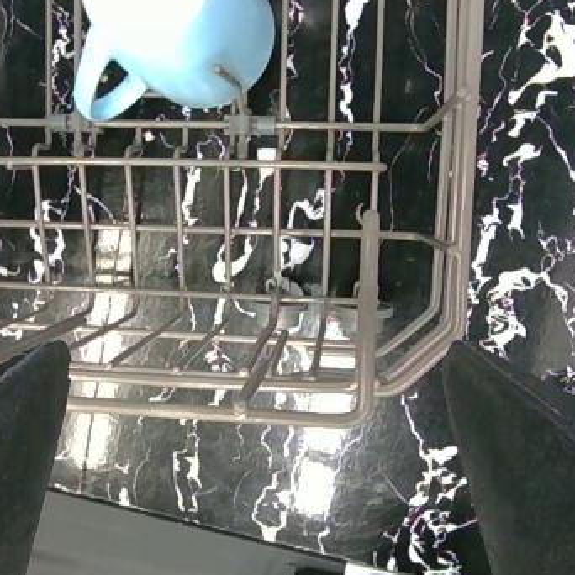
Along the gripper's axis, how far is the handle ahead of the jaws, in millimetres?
Close to 194mm.
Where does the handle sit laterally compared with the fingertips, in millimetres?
75mm left to line up with the handle.
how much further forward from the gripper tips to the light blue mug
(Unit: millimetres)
182mm more.
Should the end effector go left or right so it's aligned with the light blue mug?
Left, as far as I can tell.
